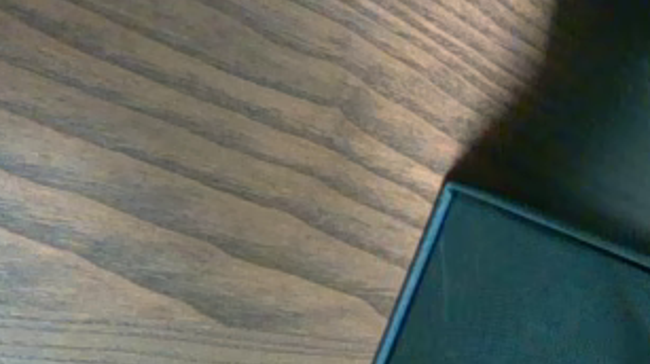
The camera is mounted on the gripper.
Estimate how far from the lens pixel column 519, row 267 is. 21.1 cm
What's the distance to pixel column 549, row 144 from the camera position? 26.6 cm
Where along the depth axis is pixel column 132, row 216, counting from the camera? 17.3 cm
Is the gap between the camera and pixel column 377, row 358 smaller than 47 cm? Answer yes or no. yes
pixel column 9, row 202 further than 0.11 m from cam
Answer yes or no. yes
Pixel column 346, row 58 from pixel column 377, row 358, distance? 11.0 cm
